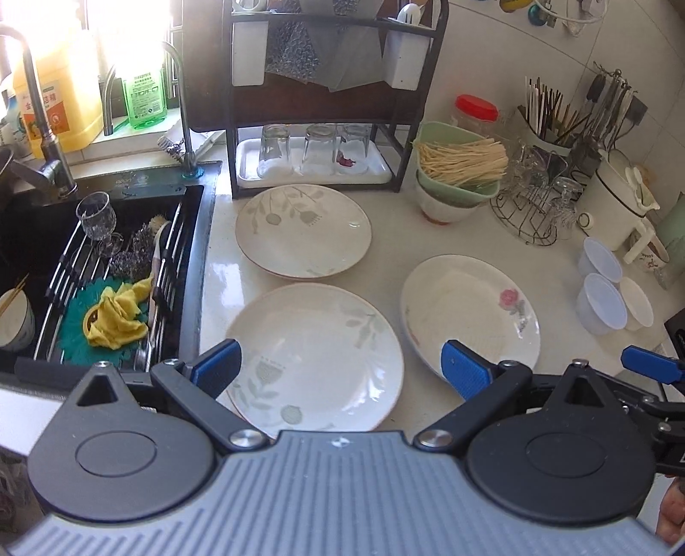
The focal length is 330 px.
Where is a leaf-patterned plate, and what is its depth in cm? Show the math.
Pixel: (300, 232)
Edges: (235, 232), (371, 232)
Size in pixels = 371 − 235 = 136 px
Physical size ≈ 18.2 cm
Distance = focal length × physical size / size in pixels = 330 × 18.2 / 136 = 44.2 cm
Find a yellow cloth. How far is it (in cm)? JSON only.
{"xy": [115, 327], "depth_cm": 37.9}
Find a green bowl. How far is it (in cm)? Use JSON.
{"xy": [433, 132], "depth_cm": 48.3}
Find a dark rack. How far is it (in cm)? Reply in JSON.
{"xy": [279, 101], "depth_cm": 46.7}
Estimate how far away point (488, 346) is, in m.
0.381
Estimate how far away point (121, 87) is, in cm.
48.9
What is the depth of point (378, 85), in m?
0.474
